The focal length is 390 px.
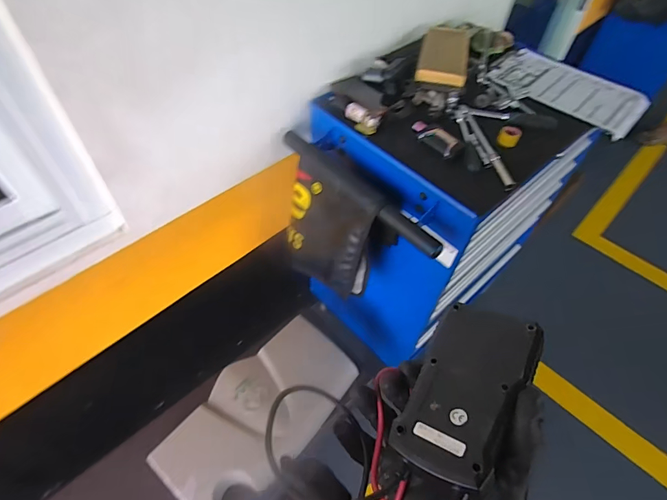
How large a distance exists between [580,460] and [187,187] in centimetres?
166.8

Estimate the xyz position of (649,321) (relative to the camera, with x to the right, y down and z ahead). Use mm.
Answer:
(1414, 321, 1740)

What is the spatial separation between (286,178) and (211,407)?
23.64 inches

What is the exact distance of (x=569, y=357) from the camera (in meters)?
2.08

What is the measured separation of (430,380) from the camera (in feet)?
1.02

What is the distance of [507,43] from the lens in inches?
42.43

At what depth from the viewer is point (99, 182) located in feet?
2.12

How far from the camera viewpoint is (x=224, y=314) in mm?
1846

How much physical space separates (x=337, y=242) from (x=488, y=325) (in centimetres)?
54.1

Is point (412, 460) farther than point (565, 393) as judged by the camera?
No

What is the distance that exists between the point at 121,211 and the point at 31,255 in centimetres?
16.1

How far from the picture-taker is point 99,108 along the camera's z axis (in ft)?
1.93

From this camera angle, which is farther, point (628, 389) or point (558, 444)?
point (628, 389)

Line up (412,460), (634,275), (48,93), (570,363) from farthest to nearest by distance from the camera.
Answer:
(570,363)
(634,275)
(48,93)
(412,460)

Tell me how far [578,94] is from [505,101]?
22.2 cm

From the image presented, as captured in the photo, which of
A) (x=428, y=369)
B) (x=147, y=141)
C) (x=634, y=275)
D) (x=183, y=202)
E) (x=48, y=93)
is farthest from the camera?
(x=634, y=275)

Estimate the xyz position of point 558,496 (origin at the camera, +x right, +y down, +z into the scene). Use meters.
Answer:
(0.871, 0.954, 1.507)

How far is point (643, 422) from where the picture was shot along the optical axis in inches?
73.32

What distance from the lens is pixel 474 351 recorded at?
0.32 metres

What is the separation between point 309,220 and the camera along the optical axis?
2.915 ft

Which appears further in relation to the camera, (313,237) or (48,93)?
(313,237)

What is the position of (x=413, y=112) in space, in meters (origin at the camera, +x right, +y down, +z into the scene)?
(0.176, -0.302, 0.853)

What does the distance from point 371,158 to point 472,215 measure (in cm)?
24.1
